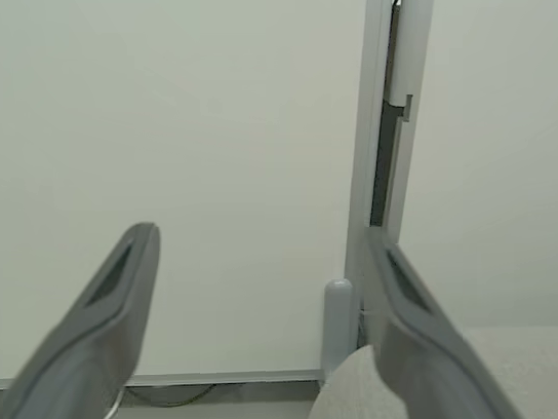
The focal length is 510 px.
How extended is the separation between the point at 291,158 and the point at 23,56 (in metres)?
0.345

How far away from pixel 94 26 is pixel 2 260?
0.342 metres

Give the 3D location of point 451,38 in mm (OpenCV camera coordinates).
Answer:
(208, -207, 612)

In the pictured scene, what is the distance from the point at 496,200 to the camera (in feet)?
2.308

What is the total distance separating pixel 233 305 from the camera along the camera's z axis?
733 millimetres

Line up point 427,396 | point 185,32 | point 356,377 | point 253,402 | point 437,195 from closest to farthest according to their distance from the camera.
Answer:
point 427,396 < point 356,377 < point 185,32 < point 437,195 < point 253,402

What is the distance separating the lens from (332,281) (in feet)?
2.409

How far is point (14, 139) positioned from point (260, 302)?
39.5cm

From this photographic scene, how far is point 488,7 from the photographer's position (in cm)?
60.0

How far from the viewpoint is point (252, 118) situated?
63.1 cm

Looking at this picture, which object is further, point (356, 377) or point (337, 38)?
point (337, 38)

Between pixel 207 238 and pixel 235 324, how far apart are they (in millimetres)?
147

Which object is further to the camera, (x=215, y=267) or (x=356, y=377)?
(x=215, y=267)

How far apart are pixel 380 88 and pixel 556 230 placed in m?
0.341

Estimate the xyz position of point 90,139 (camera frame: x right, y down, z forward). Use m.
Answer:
(-0.237, -0.088, 0.621)

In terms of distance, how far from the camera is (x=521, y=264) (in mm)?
749

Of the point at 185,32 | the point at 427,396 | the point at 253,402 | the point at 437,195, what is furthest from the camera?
the point at 253,402

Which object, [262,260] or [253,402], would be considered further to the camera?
[253,402]

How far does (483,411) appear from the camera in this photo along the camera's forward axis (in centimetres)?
6.9

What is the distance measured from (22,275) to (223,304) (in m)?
0.284

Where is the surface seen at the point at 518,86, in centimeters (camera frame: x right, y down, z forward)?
(30.1, -15.5, 64.0)

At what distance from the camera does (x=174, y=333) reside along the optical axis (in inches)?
29.23

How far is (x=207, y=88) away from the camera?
24.09 inches
